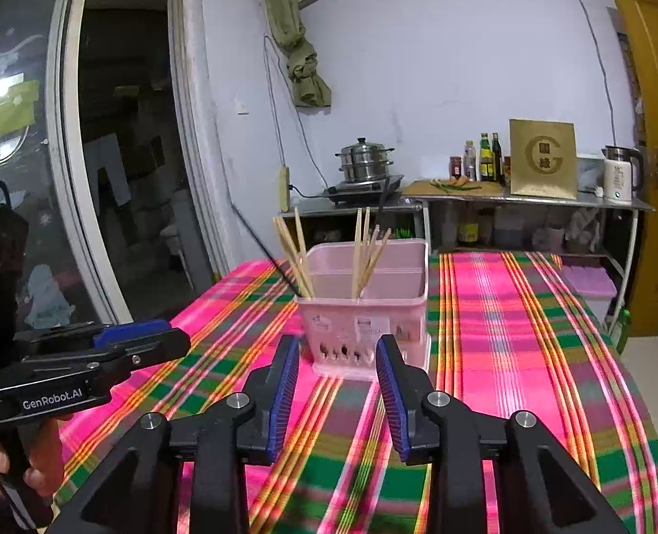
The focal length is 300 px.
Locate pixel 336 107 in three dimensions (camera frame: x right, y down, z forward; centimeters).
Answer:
(4.1, -96.6, 160.3)

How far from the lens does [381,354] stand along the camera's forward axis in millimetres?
107

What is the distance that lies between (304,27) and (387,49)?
505mm

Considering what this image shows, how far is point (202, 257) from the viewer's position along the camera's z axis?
190.6 centimetres

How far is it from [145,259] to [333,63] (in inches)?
96.91

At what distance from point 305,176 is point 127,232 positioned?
1.964 meters

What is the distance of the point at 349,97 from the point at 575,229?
4.742 feet

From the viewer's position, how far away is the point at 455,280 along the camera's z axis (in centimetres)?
52.1

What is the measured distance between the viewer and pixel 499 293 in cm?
44.2

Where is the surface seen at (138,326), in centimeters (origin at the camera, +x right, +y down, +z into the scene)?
(-12.9, 4.0, 16.6)

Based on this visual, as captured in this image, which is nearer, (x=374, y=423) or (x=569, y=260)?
(x=374, y=423)

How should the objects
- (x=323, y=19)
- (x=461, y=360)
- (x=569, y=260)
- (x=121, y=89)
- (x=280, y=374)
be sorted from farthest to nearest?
(x=121, y=89) → (x=323, y=19) → (x=569, y=260) → (x=461, y=360) → (x=280, y=374)

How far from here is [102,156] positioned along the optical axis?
6.360 feet

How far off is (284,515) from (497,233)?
152.7 centimetres

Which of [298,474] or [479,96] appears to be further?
[479,96]

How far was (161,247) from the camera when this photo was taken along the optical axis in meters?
2.719

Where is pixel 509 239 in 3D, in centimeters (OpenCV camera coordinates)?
(93.4, -14.7, 132.2)

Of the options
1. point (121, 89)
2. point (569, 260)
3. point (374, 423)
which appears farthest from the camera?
point (121, 89)

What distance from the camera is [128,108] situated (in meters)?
2.070

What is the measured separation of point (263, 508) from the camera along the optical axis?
0.631 ft

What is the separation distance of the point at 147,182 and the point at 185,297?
1309 millimetres

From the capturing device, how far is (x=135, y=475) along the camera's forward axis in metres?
0.047

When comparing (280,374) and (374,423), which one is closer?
(280,374)
